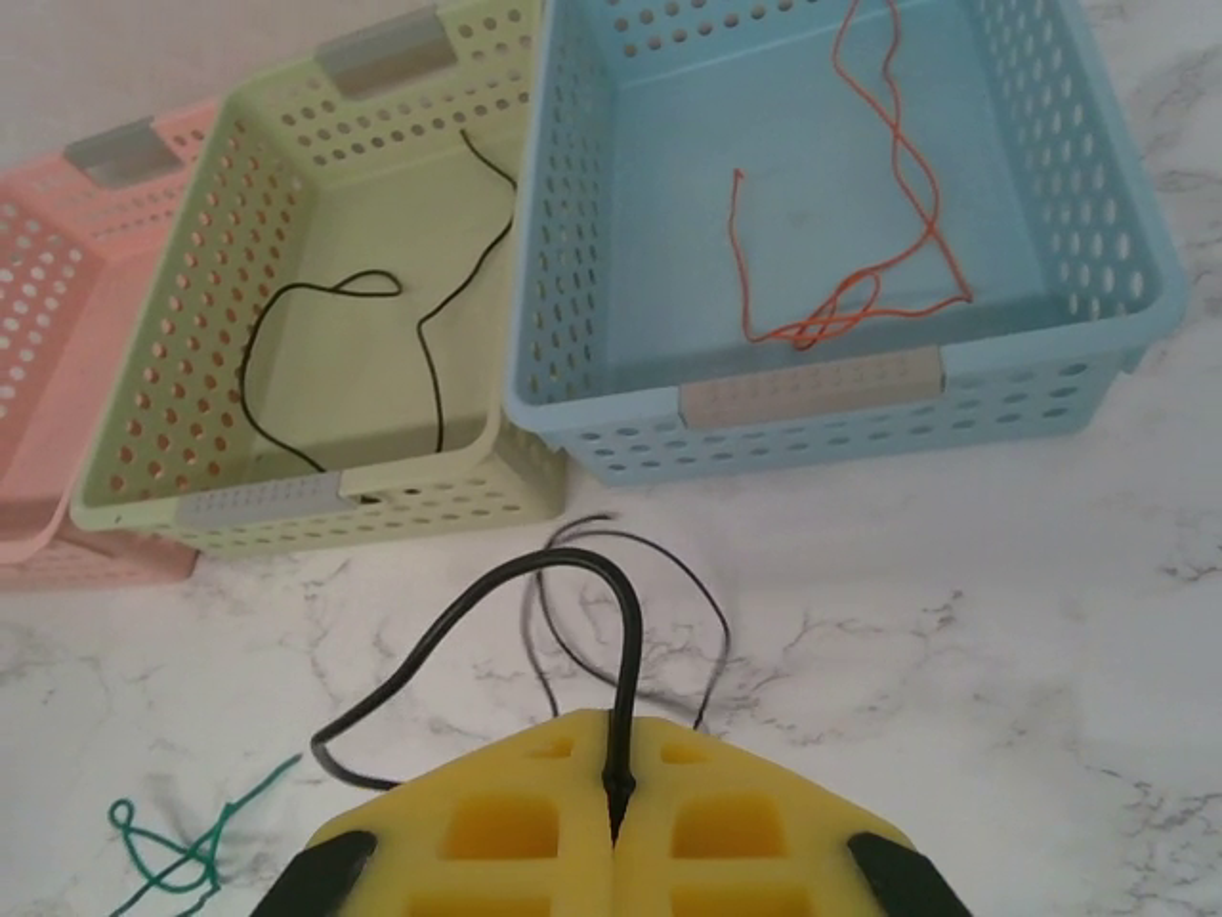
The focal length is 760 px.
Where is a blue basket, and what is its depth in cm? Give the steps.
Location: (802, 398)
Edge pixels: (522, 241), (1169, 241)
Span in the image = 1169 - 522 = 647 px
Actual span ≈ 21.6 cm
Distance from the camera = focal length * actual span / span in the image = 760 * 21.6 / 647 = 25.4 cm
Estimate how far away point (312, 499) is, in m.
0.283
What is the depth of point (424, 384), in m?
0.398
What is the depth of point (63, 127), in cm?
55.1
